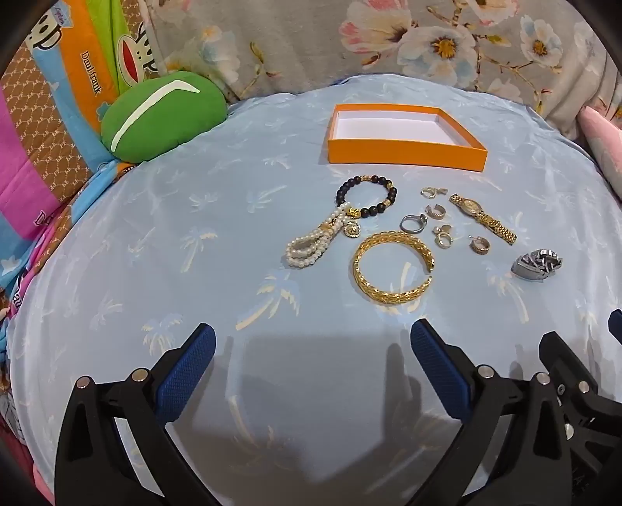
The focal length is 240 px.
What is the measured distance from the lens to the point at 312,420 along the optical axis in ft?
0.327

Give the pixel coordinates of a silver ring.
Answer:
(413, 224)

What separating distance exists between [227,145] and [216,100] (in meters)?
0.270

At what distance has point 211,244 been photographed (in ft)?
0.659

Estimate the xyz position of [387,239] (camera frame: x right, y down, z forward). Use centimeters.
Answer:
(5.8, -1.0, 17.7)

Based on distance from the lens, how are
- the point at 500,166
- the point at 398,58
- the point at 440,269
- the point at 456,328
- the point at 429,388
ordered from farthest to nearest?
1. the point at 398,58
2. the point at 500,166
3. the point at 440,269
4. the point at 456,328
5. the point at 429,388

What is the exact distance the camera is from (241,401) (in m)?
0.109

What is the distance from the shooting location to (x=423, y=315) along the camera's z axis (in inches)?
5.19

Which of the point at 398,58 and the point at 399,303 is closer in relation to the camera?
the point at 399,303

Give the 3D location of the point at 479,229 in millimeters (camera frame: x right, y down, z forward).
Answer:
(149, -21, 174)

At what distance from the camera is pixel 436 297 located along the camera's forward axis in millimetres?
139

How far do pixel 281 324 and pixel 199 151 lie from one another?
1.309ft

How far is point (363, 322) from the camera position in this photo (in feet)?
0.445

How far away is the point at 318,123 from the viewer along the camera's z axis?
39.4 centimetres

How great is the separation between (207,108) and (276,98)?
0.180 m

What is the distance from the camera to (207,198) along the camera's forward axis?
0.259 m

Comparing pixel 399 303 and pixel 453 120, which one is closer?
pixel 399 303

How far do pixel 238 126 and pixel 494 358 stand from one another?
1.814 feet
